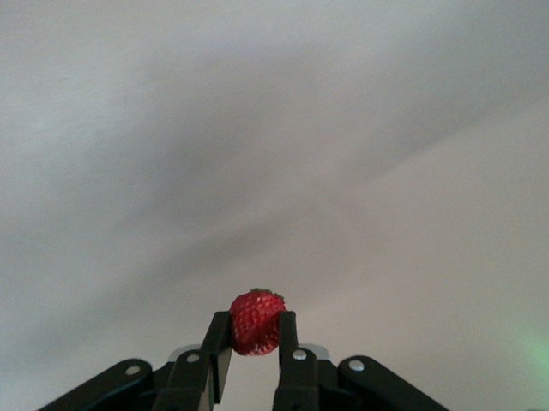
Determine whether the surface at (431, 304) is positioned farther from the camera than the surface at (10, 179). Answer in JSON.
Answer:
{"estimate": true}
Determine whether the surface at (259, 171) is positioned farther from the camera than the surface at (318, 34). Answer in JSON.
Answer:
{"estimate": true}
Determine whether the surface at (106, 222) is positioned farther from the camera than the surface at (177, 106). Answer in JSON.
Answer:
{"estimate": true}
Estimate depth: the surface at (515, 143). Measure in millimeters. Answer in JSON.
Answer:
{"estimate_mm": 258}
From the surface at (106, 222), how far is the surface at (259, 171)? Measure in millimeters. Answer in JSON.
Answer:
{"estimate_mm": 146}
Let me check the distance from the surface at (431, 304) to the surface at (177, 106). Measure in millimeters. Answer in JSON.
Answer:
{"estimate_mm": 310}
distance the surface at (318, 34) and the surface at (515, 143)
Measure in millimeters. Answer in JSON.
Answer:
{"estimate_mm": 176}
